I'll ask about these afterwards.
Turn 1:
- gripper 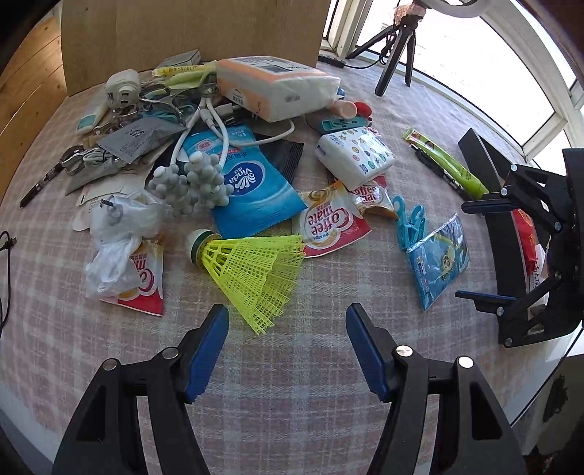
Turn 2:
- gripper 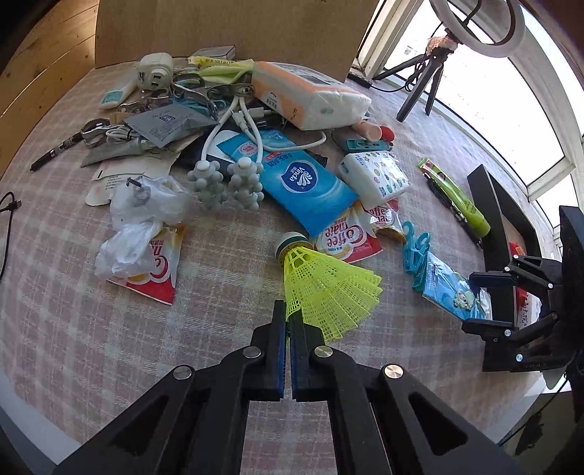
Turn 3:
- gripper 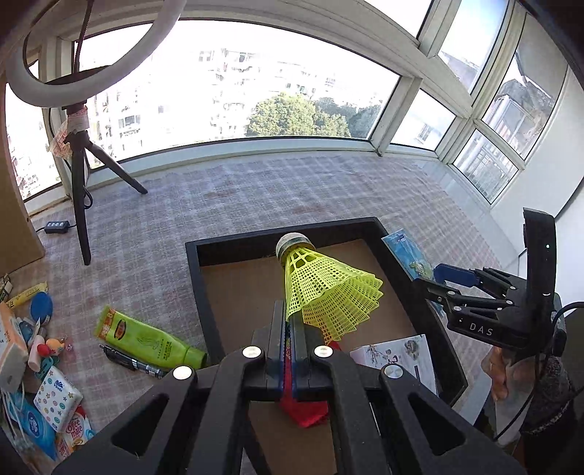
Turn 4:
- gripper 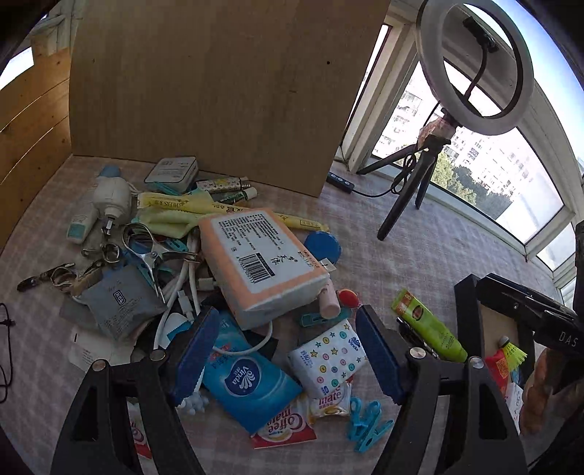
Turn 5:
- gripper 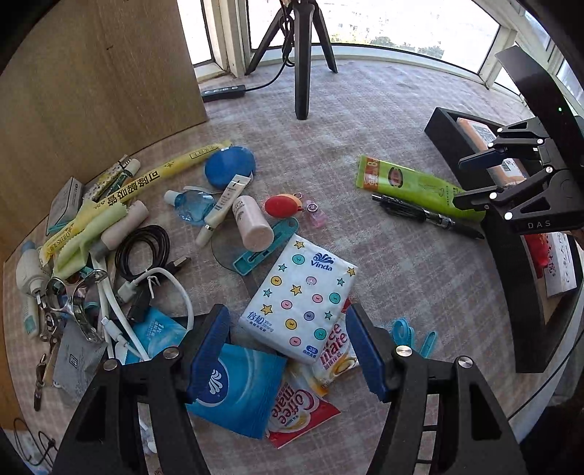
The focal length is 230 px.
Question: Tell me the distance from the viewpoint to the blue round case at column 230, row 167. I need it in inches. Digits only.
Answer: 7.7

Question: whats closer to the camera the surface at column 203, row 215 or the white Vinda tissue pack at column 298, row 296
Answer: white Vinda tissue pack at column 298, row 296

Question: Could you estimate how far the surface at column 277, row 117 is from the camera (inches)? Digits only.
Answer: 9.5

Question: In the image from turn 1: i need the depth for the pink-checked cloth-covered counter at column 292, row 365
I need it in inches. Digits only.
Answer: 5.5

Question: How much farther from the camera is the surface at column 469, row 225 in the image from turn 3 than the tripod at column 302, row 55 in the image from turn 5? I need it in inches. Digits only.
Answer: 18.0

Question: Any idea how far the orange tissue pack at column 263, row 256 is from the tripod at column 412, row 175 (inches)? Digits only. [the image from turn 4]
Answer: 10.3

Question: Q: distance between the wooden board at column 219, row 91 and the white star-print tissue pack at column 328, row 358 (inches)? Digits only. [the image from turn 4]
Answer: 13.6

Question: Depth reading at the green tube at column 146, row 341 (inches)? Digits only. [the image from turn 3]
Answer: 8.0

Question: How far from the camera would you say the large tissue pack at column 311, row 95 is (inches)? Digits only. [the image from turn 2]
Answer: 6.1

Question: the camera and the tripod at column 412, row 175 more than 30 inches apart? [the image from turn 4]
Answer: no

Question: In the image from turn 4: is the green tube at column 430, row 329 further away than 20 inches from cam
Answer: no

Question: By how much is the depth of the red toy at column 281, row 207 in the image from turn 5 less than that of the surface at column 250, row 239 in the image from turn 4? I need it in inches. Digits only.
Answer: 2.1

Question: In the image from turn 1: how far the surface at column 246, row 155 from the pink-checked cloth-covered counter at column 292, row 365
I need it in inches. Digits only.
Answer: 6.6

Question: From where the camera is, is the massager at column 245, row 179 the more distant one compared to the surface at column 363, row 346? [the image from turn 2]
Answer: no

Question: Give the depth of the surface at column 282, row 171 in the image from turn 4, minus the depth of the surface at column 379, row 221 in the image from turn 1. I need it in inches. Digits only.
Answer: 5.2

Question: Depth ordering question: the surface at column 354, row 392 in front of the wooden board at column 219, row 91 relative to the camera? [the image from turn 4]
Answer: yes

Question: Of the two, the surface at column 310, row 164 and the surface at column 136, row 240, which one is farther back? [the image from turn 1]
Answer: surface at column 310, row 164

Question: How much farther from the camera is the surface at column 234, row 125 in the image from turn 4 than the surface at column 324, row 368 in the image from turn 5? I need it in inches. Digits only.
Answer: 5.5

